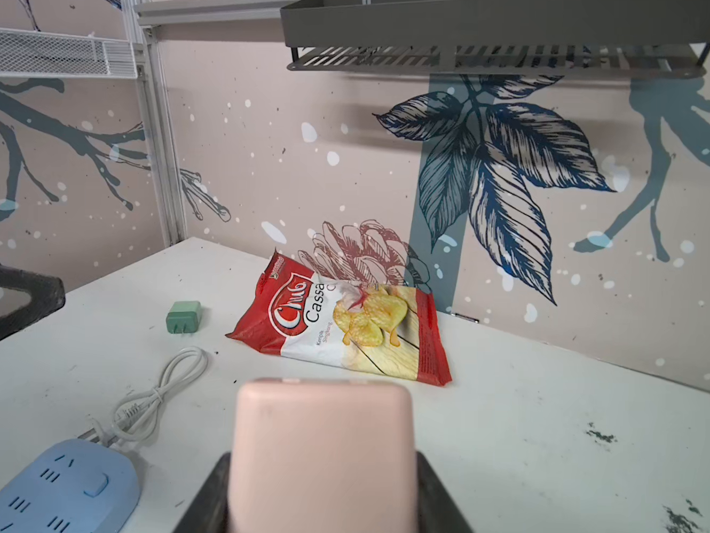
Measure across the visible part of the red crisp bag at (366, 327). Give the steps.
True size ≈ 26.5 cm
Opposite edges: (255, 298), (442, 348)
Apparent size = √((442 − 255)² + (348 − 298)²) = 194 px
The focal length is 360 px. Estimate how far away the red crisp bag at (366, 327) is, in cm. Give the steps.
Distance = focal length × true size / apparent size = 360 × 26.5 / 194 = 49.2 cm
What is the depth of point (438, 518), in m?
0.070
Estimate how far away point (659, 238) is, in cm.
45.1
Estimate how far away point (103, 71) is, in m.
0.628
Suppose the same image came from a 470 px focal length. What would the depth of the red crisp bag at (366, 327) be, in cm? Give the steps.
Distance = focal length × true size / apparent size = 470 × 26.5 / 194 = 64.2 cm
